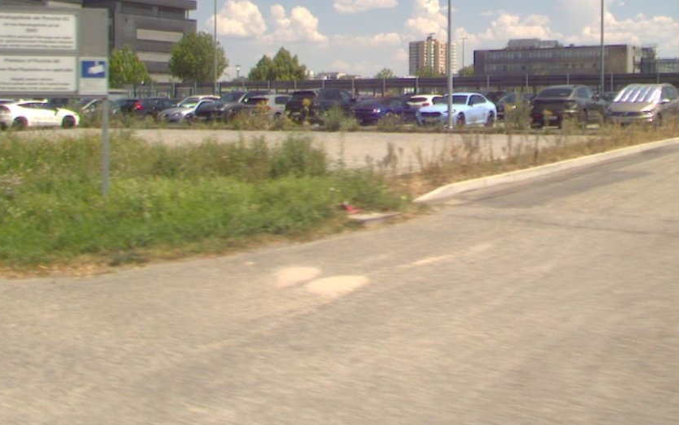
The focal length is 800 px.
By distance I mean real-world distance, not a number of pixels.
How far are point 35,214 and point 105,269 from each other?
1930mm

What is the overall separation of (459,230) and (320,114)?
76.7 ft

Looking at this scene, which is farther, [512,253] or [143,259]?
[143,259]

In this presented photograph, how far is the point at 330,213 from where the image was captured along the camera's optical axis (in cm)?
916

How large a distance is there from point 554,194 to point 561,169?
3654 millimetres

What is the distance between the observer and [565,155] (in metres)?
16.0

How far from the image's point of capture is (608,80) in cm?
4576

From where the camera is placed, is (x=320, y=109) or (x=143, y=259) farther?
(x=320, y=109)

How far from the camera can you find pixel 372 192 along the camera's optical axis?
32.6 feet

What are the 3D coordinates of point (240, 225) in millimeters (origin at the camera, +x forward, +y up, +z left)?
(8670, -117, 1035)

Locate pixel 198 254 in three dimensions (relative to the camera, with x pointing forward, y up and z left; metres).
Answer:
(8.10, -0.38, 1.36)

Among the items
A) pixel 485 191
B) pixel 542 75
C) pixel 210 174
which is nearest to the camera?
pixel 210 174

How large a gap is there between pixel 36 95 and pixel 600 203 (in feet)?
23.0

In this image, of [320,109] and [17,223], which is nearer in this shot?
[17,223]

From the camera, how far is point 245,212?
29.3 ft

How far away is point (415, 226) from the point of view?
29.8ft

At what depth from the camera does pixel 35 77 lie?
9.33 metres

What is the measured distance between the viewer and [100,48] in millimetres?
9426

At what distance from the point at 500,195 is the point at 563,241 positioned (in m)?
3.45

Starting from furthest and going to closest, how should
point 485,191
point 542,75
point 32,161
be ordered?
point 542,75 → point 32,161 → point 485,191

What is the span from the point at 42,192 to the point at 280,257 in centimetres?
355

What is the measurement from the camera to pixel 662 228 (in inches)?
331

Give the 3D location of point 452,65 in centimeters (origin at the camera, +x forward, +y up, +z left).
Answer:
(2850, 514, -415)
